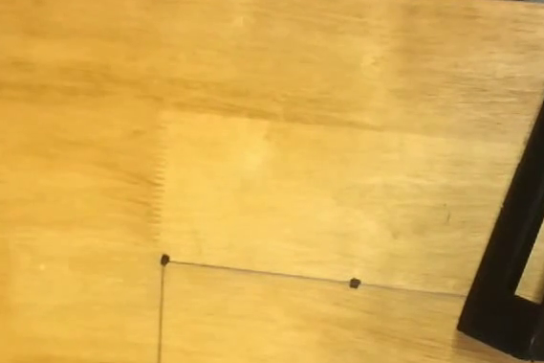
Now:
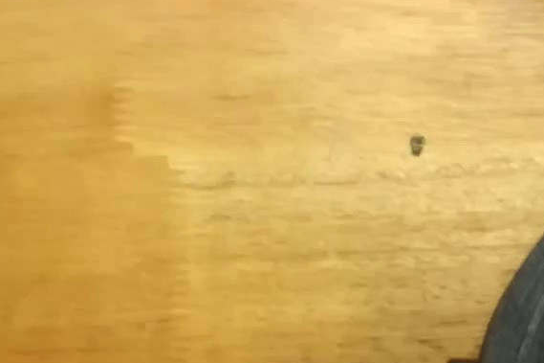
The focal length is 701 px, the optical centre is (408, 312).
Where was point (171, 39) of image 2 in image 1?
[290, 357]
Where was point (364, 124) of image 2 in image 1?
out of view
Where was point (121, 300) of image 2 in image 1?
out of view
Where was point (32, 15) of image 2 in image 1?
[212, 328]
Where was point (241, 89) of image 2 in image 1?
out of view
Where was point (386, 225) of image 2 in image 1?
out of view
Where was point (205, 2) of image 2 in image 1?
[311, 340]
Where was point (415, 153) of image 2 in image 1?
out of view
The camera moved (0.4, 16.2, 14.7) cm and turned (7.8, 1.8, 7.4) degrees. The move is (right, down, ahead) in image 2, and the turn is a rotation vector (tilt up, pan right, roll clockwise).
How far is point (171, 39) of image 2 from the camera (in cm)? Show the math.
Same point in image 1: (290, 357)
Lens distortion: small
With the camera's turn undone = (290, 357) rotated by (-7.8, -1.8, -7.4) degrees = (278, 471)
Shift in y = 471 - 39 = 432 px
Pixels from centre = 471 - 312 = 159 px
Depth = (focal length · move down - pixels from centre · move ahead) / shift = (701 · 16.2 - 159 · 14.7) / 432 = (11356.2 - 2337.3) / 432 = 9018.9 / 432 = 20.9 cm
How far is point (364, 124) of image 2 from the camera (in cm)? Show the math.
Same point in image 1: out of view, so can't triangulate
Depth ≈ 20.2 cm
